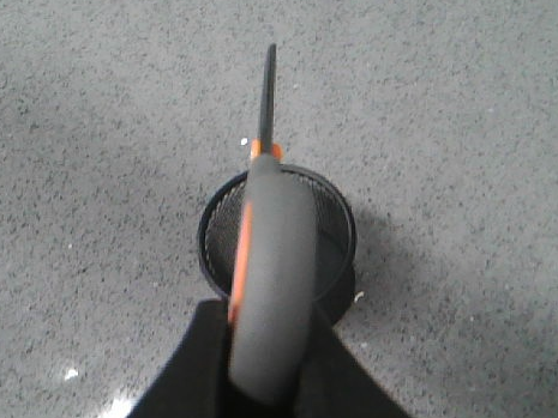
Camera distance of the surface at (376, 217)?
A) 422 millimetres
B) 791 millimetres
A
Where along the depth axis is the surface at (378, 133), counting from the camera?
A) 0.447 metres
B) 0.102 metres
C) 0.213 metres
A
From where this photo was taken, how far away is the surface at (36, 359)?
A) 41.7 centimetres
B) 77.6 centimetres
A
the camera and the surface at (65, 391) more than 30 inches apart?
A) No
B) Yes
A
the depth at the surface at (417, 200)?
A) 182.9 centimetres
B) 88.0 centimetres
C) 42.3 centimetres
C
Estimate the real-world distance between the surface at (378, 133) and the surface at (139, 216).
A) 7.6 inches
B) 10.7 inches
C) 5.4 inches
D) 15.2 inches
A
